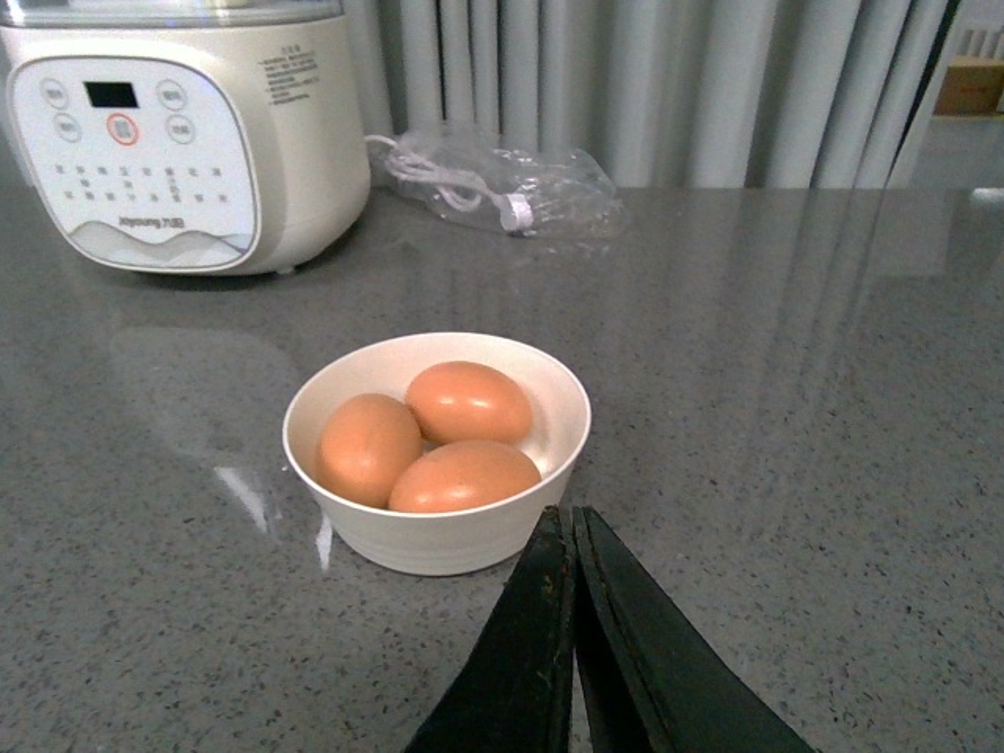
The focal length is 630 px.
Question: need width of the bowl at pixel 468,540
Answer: 0.109 meters

